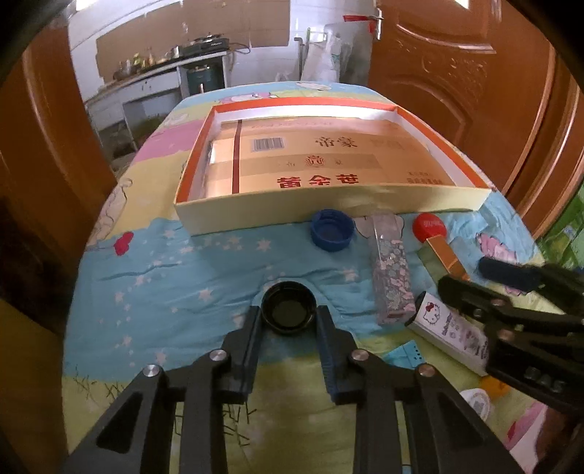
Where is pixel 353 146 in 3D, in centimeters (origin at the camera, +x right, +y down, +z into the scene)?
(7.3, -12.4, 22.9)

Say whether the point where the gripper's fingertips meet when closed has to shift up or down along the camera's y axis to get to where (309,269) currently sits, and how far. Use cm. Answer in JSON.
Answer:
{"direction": "up", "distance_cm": 2.5}

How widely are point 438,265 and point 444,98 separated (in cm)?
71.2

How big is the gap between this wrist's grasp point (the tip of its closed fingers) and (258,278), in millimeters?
29

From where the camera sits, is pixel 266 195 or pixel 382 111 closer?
pixel 266 195

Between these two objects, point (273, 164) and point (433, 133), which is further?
point (433, 133)

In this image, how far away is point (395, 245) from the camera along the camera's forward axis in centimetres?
13.4

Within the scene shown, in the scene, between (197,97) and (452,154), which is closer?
(452,154)

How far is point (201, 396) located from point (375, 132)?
1.080 feet

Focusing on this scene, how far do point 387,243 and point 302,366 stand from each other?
0.300 feet

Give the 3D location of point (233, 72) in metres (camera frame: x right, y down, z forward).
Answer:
(-0.476, -1.536, 1.371)

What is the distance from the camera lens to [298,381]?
0.10 metres

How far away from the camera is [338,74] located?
42.14 inches

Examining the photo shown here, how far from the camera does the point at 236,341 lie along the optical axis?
0.09 m

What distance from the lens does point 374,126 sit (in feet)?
0.91

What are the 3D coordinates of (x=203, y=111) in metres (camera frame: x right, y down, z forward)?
(-0.166, -0.275, 0.343)

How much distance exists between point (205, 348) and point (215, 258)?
6.1 cm

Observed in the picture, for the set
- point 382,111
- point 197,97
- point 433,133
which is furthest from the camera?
point 197,97

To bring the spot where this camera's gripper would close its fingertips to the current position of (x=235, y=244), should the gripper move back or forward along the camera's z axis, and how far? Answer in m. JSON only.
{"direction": "forward", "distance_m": 0.024}

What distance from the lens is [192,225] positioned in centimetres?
14.9

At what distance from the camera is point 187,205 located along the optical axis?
13.3cm

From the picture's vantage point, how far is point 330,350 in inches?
3.27

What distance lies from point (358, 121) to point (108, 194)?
1.187 ft

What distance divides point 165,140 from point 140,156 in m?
0.05

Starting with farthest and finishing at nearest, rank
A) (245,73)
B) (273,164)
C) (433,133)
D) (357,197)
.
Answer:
(245,73), (433,133), (273,164), (357,197)

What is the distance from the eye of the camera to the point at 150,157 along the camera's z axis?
23.7 cm

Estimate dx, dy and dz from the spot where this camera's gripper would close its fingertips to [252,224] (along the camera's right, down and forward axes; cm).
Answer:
(-2.7, -5.7, 3.0)
